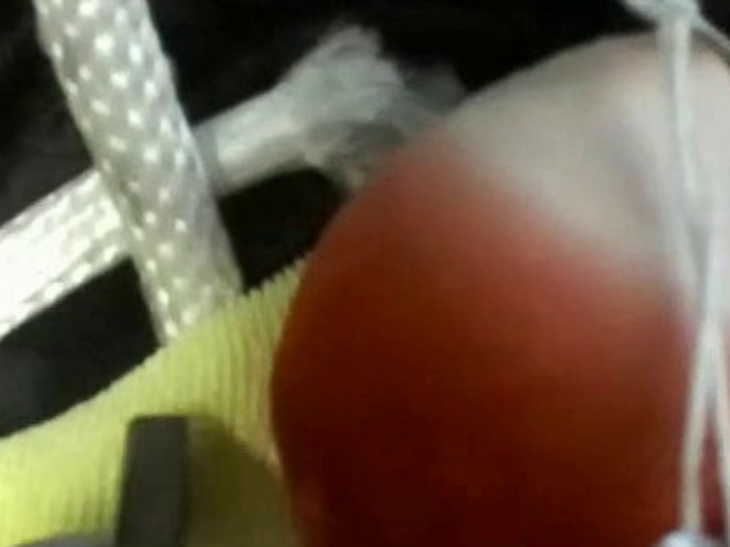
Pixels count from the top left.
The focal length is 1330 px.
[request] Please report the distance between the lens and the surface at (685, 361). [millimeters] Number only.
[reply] 130
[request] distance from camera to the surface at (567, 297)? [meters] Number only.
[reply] 0.133
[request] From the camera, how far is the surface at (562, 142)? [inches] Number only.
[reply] 5.5
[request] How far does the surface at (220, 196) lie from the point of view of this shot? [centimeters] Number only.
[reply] 18.5
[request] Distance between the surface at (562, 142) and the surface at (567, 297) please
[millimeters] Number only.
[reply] 17
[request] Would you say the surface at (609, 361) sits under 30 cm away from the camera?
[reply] yes
